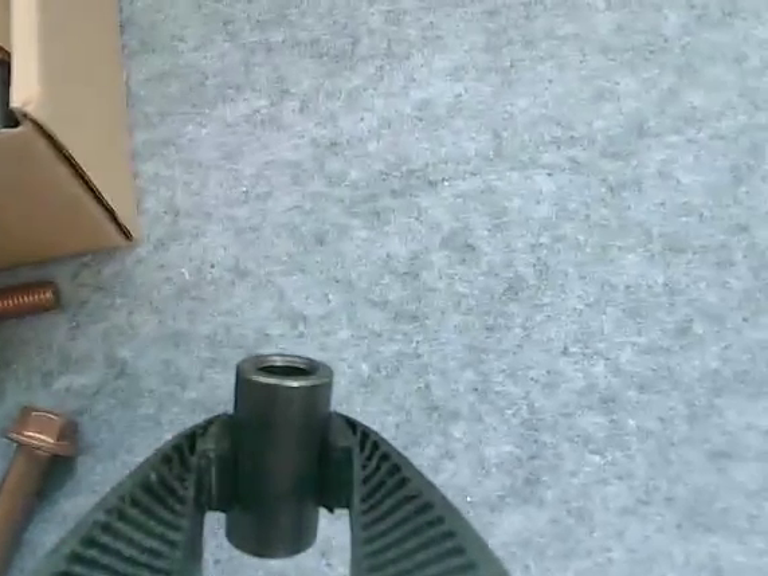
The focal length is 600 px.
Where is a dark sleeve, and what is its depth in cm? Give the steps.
Position in the image: (283, 451)
Endpoints: (268, 558), (286, 355)
Apparent span = √((286 − 268)² + (558 − 355)²) = 204 px
Physical span ≈ 4.0 cm
Distance from the camera = focal length × physical span / apparent span = 600 × 4.0 / 204 = 11.8 cm
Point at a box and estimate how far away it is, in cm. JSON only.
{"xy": [4, 203], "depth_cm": 15.6}
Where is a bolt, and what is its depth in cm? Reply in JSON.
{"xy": [15, 500], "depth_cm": 16.1}
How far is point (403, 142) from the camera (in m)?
0.197
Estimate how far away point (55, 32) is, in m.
0.150
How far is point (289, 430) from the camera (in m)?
0.113
